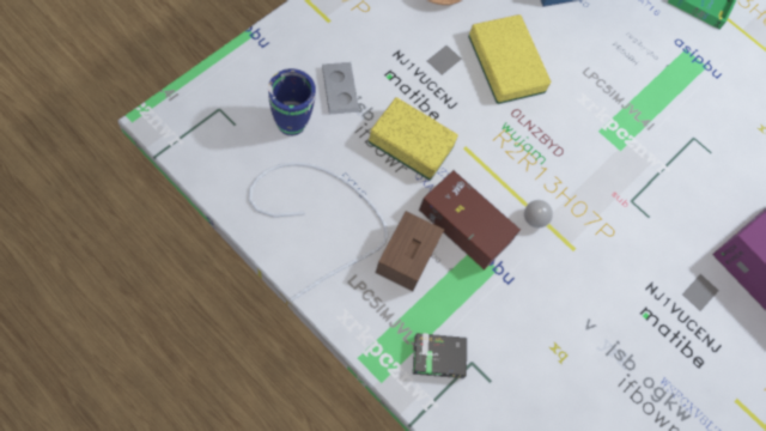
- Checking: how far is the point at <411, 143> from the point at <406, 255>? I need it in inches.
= 5.3
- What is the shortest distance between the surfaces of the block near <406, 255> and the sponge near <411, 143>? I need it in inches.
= 2.4
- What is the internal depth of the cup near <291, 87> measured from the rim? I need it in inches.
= 2.8
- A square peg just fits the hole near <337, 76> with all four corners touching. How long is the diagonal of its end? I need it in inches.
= 0.7
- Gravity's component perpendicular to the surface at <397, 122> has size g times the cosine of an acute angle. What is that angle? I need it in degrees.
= 0
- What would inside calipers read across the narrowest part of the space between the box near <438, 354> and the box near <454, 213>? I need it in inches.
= 3.2
